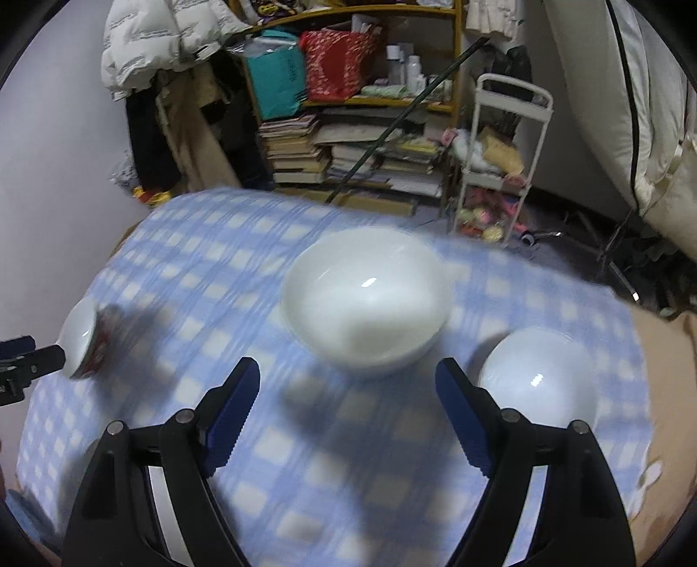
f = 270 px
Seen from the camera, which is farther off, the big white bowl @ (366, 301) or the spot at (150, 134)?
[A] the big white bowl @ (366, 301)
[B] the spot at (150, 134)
B
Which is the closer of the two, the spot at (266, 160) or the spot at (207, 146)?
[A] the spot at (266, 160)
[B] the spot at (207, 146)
B
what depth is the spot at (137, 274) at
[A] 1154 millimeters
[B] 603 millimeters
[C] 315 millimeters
C
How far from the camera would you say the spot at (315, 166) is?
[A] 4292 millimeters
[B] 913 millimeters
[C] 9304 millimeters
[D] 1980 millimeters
B
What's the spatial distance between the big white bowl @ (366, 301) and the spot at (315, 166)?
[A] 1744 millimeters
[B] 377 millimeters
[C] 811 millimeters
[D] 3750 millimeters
C
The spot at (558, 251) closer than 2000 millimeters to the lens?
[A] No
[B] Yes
B
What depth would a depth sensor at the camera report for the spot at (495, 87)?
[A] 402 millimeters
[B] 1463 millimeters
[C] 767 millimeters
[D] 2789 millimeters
A
